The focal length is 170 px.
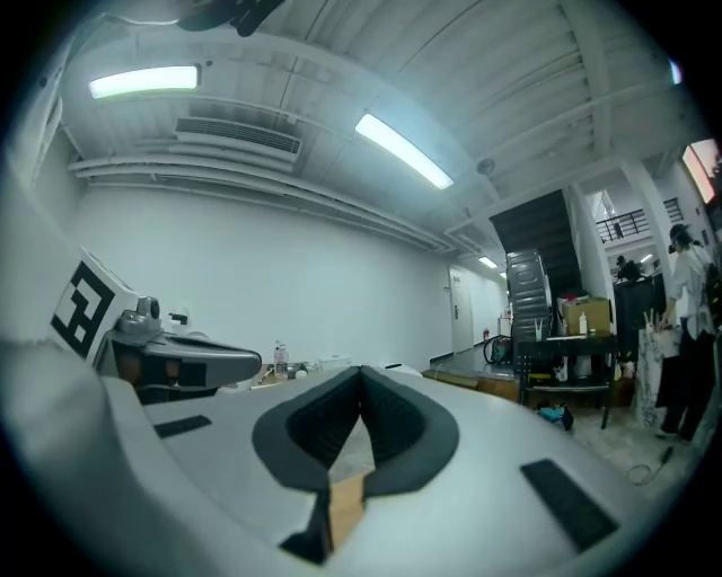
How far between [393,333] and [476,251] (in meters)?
2.730

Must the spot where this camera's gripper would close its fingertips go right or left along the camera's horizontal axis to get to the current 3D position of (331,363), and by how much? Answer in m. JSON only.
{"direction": "left", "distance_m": 0.305}

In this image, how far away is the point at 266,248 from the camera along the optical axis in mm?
1728

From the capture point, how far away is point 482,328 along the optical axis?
168.57 inches

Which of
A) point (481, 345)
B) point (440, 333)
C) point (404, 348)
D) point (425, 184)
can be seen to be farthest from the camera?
point (481, 345)

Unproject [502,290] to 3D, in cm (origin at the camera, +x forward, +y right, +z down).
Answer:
(518.3, 521.2, 11.5)

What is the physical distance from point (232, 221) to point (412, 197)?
2355 mm

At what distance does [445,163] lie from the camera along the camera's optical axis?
5.299 feet

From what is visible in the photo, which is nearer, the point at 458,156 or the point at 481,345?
the point at 458,156

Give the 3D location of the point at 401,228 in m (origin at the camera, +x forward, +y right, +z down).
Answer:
(2.486, 0.622, -0.901)

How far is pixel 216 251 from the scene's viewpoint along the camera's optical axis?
1.440 metres

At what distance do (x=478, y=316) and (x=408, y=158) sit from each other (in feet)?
15.034

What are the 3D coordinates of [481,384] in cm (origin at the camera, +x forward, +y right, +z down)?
(184.0, 164.1, 133.2)

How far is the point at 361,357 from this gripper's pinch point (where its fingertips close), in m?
2.159

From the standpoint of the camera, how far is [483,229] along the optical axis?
8.478ft

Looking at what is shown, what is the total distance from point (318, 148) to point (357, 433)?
2.902m

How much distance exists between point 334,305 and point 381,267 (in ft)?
3.192

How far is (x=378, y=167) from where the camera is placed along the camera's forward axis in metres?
1.762

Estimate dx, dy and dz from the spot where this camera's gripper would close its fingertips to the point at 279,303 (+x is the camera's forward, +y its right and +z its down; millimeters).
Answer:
(1601, -855, 124)

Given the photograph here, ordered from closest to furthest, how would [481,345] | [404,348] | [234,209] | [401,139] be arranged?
[401,139], [234,209], [404,348], [481,345]

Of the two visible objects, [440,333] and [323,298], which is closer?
[323,298]

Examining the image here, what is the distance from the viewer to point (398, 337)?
2480 millimetres

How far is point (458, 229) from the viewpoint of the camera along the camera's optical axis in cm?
263.5

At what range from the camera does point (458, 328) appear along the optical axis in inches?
138.47

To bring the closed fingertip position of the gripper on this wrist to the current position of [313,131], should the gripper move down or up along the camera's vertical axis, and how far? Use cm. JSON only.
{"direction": "up", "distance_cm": 156.9}

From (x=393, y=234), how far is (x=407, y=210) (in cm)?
48.4

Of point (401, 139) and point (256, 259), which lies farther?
point (256, 259)
